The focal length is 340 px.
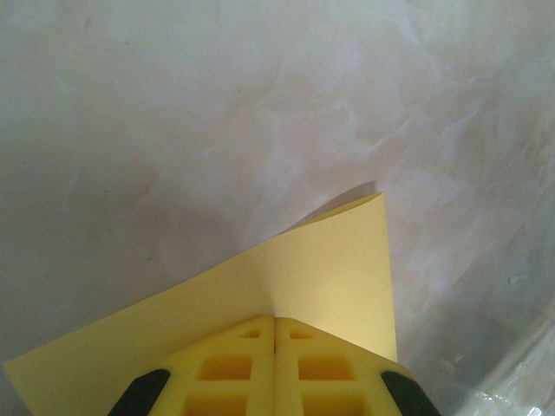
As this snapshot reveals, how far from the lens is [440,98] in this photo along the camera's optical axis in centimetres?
11.2

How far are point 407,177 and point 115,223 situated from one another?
0.09 metres

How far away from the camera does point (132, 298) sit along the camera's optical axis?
72mm

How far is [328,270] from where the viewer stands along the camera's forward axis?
102 millimetres

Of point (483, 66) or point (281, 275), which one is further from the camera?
point (483, 66)

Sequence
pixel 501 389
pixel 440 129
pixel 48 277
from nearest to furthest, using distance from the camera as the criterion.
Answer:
1. pixel 48 277
2. pixel 440 129
3. pixel 501 389

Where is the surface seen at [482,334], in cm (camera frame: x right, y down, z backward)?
(10.6, 6.2, -17.0)

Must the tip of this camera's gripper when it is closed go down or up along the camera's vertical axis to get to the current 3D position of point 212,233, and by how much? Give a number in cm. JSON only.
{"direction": "up", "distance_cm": 2.9}

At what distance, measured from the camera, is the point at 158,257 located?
0.241 feet

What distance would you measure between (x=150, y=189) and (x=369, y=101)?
6.5 cm

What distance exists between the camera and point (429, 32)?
0.339 ft

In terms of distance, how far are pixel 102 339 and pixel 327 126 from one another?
0.239 ft

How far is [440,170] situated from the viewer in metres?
0.12

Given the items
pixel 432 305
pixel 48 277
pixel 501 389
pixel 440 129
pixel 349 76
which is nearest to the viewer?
pixel 48 277

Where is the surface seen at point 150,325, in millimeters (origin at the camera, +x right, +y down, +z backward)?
(-27, 26, -76)

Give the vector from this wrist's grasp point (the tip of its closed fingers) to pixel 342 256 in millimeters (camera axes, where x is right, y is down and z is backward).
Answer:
(20, -20, -10)

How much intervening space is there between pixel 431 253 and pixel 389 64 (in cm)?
7.1

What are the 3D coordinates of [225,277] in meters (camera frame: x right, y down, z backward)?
(-0.011, 0.016, -0.083)

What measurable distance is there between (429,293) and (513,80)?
0.300 feet

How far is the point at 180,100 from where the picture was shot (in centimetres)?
6.9

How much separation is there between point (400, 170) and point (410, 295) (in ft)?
0.16

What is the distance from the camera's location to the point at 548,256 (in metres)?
0.20

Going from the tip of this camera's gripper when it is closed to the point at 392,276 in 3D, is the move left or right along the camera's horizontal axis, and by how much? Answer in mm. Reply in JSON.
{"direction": "right", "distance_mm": 41}

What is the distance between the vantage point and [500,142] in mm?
139

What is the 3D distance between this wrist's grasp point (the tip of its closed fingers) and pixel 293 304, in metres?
0.01

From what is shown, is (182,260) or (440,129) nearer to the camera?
(182,260)

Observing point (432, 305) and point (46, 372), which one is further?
point (432, 305)
